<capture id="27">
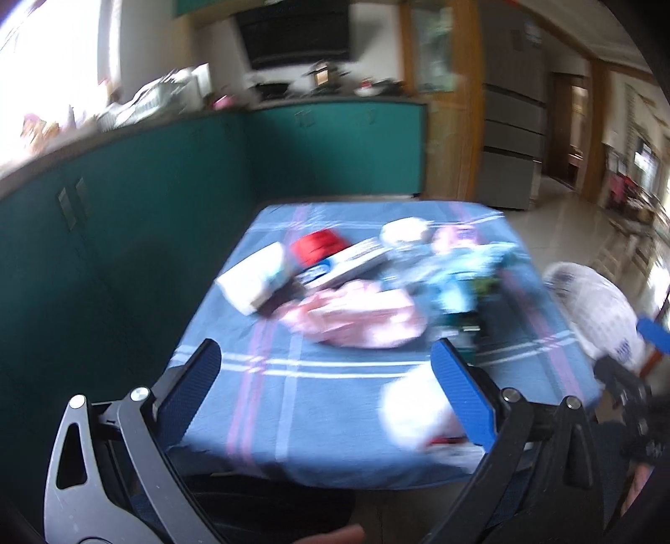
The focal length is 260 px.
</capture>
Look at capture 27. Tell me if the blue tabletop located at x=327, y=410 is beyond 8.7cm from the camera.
yes

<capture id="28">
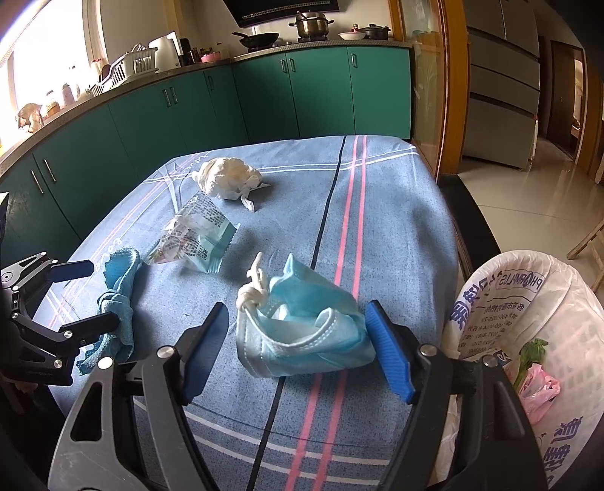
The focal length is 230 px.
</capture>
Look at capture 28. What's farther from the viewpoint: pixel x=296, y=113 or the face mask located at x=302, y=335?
pixel x=296, y=113

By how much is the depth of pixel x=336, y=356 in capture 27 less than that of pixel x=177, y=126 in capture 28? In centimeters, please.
72.2cm

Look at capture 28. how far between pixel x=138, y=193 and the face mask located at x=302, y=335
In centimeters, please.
about 44.6cm

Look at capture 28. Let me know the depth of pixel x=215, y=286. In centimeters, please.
about 18.3cm

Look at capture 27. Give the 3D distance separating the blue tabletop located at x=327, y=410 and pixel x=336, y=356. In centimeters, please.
about 6.1cm

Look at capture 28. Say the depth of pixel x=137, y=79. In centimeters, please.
about 68.3cm

